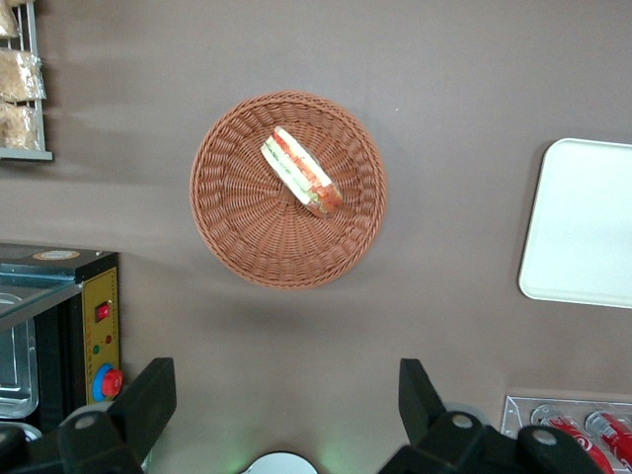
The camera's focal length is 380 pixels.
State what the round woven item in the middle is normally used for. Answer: It is used for holding or serving food and other small items.
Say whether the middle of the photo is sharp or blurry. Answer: Fairly sharp
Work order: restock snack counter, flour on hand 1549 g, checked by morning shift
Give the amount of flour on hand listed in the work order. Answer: 1549 g
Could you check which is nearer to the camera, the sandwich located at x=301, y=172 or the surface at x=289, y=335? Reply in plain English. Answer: Of the sandwich located at x=301, y=172 and the surface at x=289, y=335, nearest the camera position is the sandwich located at x=301, y=172.
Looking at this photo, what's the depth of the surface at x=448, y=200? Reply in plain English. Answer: Measured from the camera, the surface at x=448, y=200 is 0.627 m away.
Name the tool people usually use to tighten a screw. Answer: A screwdriver
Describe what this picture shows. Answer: A wrapped sandwich sits in a round wicker basket on a grey surface, with a white tray, red cans, an oven-like appliance and black gripper fingers around the edges.
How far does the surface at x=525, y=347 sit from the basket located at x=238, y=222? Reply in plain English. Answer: The real-world distance between the basket located at x=238, y=222 and the surface at x=525, y=347 is approximately 0.542 m.
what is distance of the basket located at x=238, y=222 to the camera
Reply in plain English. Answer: The basket located at x=238, y=222 has a depth from the camera of 0.622 m.
